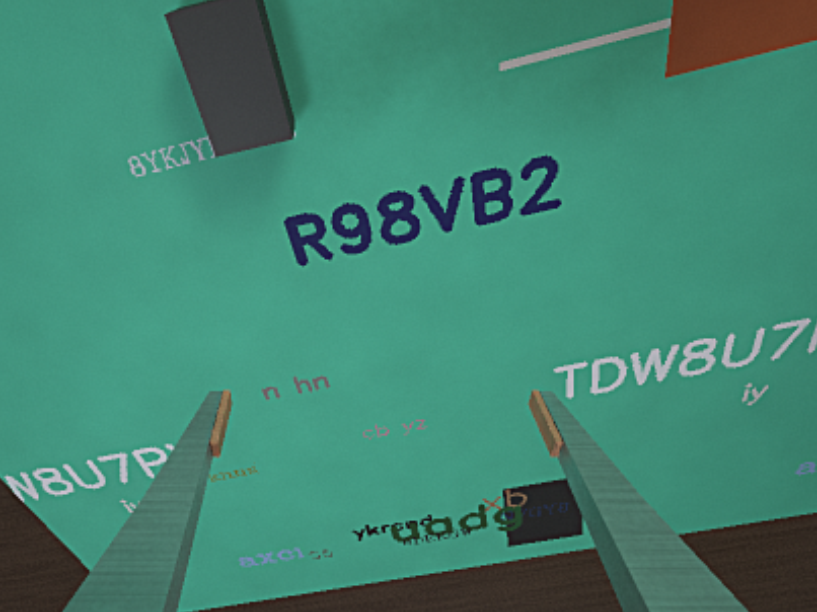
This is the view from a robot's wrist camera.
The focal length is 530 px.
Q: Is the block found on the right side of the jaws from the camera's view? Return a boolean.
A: false
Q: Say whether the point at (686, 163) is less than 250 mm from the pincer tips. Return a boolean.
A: true
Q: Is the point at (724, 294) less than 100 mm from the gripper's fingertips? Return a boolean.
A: false
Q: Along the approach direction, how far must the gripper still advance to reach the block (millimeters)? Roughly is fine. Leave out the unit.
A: 72
